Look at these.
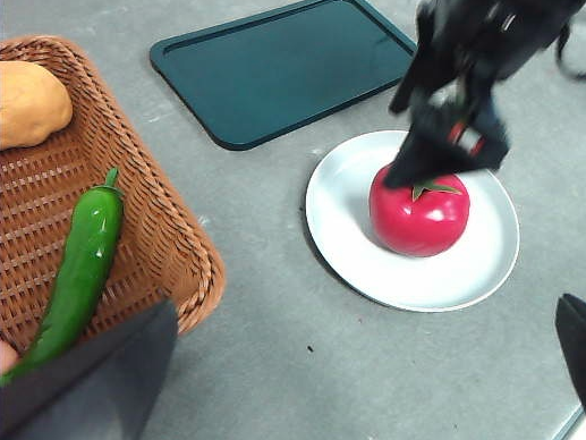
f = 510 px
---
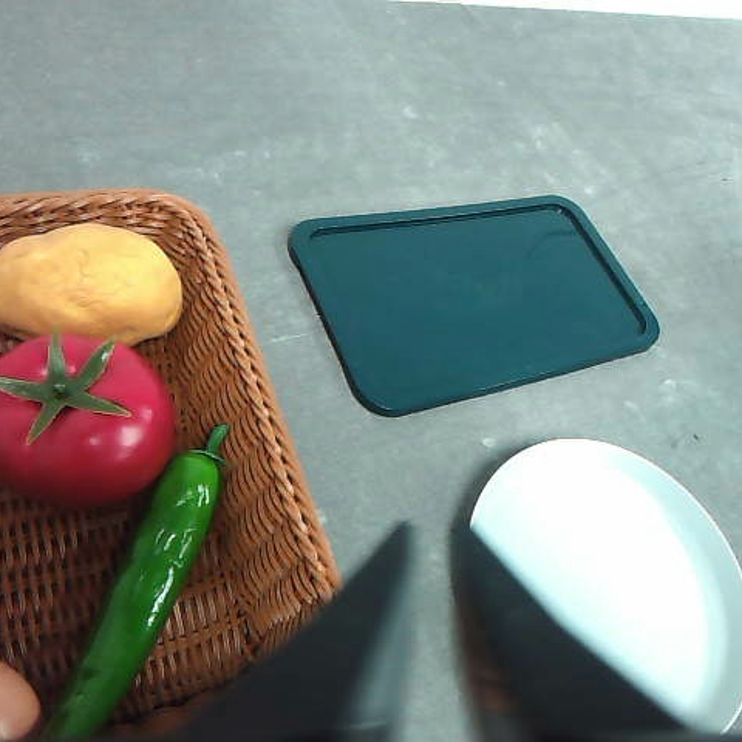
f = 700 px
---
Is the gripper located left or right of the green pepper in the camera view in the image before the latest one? right
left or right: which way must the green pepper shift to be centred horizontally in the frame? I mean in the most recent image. right
